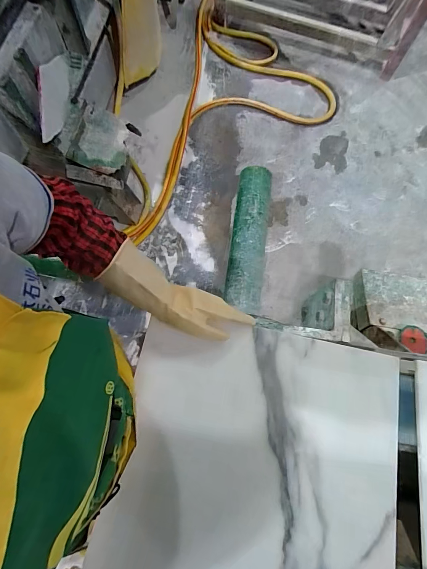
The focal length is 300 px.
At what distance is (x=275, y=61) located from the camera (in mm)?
1672

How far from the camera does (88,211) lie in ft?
1.294

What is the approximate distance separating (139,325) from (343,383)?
3.029ft

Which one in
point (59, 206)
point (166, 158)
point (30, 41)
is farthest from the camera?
point (166, 158)

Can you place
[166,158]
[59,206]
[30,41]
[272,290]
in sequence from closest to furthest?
[59,206]
[30,41]
[272,290]
[166,158]

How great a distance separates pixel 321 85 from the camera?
5.409ft

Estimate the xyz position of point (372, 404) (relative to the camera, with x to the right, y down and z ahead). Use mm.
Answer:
(272, 205, 520)

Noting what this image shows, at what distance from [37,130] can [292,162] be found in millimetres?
1125

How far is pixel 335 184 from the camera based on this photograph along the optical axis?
1522 millimetres

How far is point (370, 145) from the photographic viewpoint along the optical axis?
5.171 feet

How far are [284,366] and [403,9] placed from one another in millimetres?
2004

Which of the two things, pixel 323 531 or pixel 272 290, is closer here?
pixel 323 531

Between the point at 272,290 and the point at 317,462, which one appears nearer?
the point at 317,462

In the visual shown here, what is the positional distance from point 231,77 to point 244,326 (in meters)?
1.695

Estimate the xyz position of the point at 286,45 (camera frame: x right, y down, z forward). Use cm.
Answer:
(41.1, -134.4, 171.1)

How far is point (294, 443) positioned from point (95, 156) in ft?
3.599

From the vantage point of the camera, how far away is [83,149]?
1.086m

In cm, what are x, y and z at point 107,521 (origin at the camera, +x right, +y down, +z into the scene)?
(-14.8, 33.1, 42.5)

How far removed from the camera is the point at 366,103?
163.3cm

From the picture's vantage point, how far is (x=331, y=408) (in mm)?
517

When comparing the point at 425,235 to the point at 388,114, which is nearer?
the point at 425,235

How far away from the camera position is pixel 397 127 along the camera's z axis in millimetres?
1585

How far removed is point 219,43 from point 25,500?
2.127 meters
